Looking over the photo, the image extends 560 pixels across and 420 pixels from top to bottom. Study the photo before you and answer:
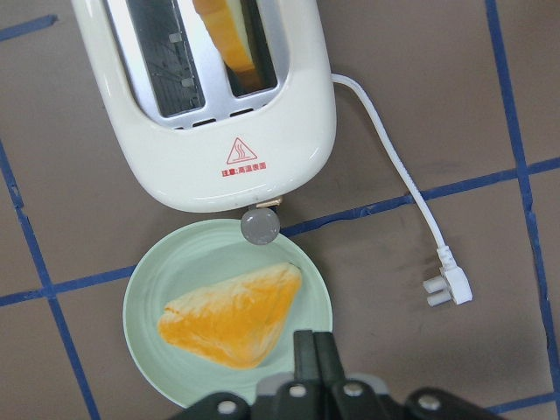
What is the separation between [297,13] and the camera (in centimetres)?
21.7

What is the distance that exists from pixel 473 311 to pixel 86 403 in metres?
0.416

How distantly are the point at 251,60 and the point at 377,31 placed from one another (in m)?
0.190

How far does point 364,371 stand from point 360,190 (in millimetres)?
188

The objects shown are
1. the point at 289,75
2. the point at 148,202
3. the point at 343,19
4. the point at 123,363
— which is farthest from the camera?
the point at 123,363

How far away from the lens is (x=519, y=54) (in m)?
0.366

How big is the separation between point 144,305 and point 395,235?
0.256m

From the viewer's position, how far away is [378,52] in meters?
0.370

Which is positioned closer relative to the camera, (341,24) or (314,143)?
(314,143)

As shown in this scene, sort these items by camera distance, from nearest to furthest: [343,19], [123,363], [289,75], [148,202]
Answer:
[289,75] → [343,19] → [148,202] → [123,363]

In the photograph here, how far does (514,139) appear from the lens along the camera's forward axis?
0.378 m

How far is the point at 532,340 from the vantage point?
407 millimetres

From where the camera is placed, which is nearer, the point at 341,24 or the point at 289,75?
the point at 289,75

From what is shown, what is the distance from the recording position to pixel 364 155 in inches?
15.10

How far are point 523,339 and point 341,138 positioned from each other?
0.275 meters

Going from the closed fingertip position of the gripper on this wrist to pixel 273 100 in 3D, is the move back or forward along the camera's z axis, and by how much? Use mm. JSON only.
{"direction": "forward", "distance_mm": 64}

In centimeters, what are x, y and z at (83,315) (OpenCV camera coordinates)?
(-20.7, 11.1, 41.5)

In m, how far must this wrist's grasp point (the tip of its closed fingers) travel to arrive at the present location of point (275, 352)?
0.265

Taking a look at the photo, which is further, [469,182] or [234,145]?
[469,182]

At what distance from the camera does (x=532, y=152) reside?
379mm

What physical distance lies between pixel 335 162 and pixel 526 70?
0.192 m

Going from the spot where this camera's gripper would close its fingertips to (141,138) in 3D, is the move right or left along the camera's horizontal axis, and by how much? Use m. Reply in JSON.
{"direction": "left", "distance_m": 0.092}

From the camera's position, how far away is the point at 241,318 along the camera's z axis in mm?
359

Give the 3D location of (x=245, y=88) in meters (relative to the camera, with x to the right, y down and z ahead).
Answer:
(-0.023, -0.070, 0.239)

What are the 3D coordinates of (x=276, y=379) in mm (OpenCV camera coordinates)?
(-3, 60, 140)

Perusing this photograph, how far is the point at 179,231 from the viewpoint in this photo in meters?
0.370

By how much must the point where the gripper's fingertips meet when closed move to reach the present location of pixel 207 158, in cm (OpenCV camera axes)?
(-5.4, -8.7, 6.9)
